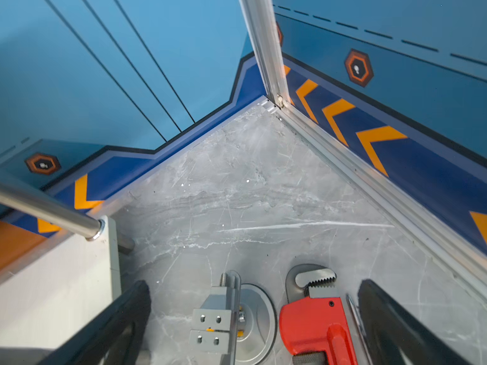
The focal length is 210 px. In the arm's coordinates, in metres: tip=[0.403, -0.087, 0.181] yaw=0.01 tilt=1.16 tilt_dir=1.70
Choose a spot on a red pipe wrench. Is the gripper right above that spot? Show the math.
Red pipe wrench: at (316, 324)
Where the gripper would land: (294, 324)
Error right in the image ~ 0.022 m
Error up in the image ~ 0.000 m
Image right, in the arm's axes = (cos(yaw), sin(yaw)) = (cos(0.01), sin(0.01)) = (1.000, 0.010)
Image up, in the arm's axes = (-sin(yaw), cos(yaw)) = (-0.010, 1.000)
Move = error right * image right + error up * image up = 0.022 * (1.000, 0.010) + 0.000 * (-0.010, 1.000) = (0.022, 0.000) m
New position = tip + move = (0.403, -0.087) + (0.022, 0.000) = (0.425, -0.087) m
Distance to move = sqrt(0.022**2 + 0.000**2) = 0.022 m
Lined up (within 0.02 m)? 0.022 >= 0.02, so no
